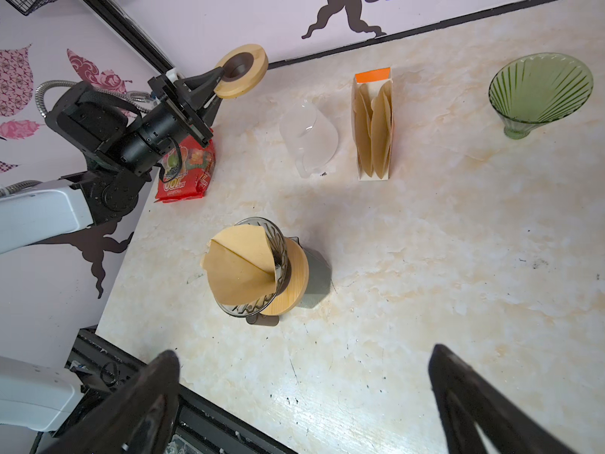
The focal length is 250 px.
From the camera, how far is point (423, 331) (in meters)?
0.347

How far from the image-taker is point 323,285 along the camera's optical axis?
42.4 cm

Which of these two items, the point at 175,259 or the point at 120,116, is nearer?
the point at 120,116

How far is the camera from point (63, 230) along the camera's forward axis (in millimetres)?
322

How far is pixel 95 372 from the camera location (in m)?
0.597

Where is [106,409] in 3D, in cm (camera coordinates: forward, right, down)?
(6.9, -5.2, 4.5)

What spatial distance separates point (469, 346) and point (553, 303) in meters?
0.104

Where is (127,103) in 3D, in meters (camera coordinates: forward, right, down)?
(0.356, -0.249, -0.166)

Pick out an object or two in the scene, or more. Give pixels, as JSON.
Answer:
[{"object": "dark glass dripper", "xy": [280, 252]}]

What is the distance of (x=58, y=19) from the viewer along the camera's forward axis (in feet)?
1.855

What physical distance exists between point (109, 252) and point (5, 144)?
1.011 feet

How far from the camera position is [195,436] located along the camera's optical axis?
0.447 m

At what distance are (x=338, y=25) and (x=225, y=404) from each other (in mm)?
747

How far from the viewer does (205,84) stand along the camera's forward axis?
1.234 feet

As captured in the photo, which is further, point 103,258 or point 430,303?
point 103,258

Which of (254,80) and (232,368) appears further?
(232,368)

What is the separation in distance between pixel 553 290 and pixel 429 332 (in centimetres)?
14.7

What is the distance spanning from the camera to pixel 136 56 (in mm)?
716
